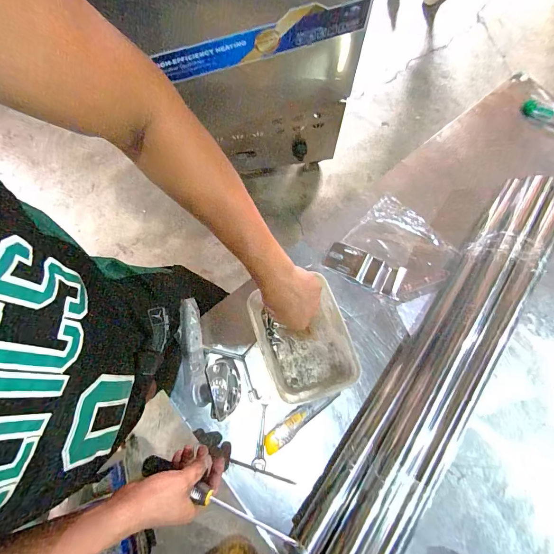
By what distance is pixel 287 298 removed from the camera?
44.9 centimetres

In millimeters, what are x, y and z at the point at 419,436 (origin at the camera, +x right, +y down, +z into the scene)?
(210, 235, 487)

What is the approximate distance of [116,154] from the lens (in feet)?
4.917

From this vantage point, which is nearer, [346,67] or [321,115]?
[321,115]

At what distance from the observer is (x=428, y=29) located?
73.03 inches

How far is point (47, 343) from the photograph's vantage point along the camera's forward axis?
0.251 m

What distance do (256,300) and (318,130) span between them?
857mm

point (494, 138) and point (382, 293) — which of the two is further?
point (494, 138)

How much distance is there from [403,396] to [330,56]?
140.0 centimetres

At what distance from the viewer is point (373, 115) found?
159.4 cm

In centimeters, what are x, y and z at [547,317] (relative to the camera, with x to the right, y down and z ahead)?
(49.8, 7.4, 60.9)

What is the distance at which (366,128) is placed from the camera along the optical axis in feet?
5.226

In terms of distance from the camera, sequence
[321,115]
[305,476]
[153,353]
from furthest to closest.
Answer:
[321,115] → [305,476] → [153,353]

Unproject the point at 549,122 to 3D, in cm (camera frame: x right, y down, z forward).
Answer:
(57.9, -33.0, 70.4)

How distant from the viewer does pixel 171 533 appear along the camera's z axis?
47.91 inches

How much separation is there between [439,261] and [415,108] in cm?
127.1

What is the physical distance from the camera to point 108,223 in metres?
1.406

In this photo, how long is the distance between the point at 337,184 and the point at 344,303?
3.269 ft

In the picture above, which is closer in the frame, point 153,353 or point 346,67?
point 153,353

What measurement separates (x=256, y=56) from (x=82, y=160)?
1.073 m

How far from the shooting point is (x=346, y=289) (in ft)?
2.024

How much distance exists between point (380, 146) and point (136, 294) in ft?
4.662

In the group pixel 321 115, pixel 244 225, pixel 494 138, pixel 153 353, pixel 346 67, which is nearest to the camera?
pixel 244 225
